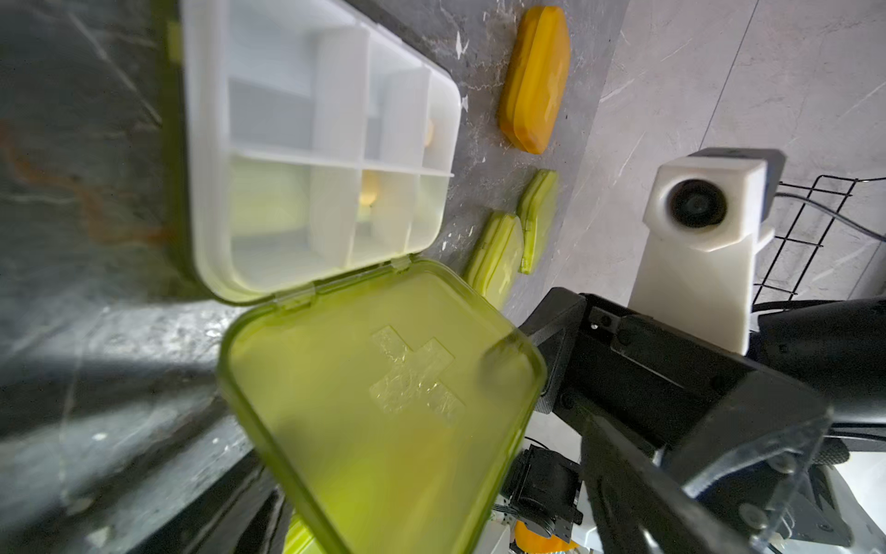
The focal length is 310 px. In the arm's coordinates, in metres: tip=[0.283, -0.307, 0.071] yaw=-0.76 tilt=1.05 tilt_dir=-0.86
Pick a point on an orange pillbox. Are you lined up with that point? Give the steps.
Orange pillbox: pixel (534, 76)
Going straight down, the gripper lands at: (315, 364)
Offset right in the picture ≈ 0.167 m
Offset up in the picture ≈ 0.084 m
Picture right, in the arm's axes = (cos(yaw), sin(yaw)) = (cos(-0.76), sin(-0.76)) = (0.725, -0.689)
Picture up, in the arm's axes = (-sin(yaw), cos(yaw)) = (0.689, 0.725)
Move = offset right × picture right + offset up × picture up = 0.167 × (0.725, -0.689) + 0.084 × (0.689, 0.725) = (0.179, -0.054) m
New position = tip + move = (0.283, -0.307) + (0.179, -0.054) = (0.462, -0.361) m
Length of the move = √(0.179² + (-0.054)²) = 0.187 m
Lined up (within 0.02 m)? 0.187 ≥ 0.02, so no
